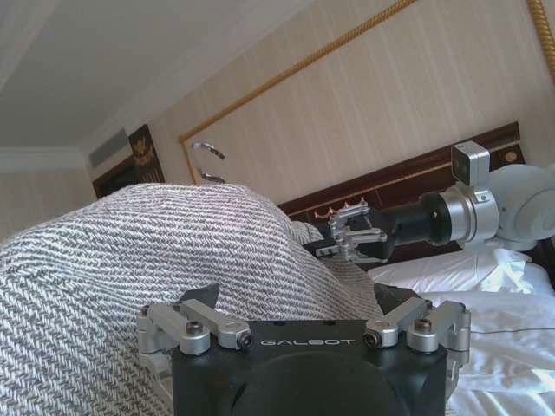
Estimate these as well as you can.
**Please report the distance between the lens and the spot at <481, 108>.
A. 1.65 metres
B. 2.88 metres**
A

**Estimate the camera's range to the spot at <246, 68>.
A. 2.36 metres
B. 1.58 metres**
A

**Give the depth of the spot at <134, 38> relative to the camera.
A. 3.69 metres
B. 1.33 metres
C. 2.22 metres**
C

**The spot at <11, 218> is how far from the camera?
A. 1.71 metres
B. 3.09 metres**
B

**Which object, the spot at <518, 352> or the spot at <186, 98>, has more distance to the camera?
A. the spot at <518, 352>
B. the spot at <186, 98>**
B

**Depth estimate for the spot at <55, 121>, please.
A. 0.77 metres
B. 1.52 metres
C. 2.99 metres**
C

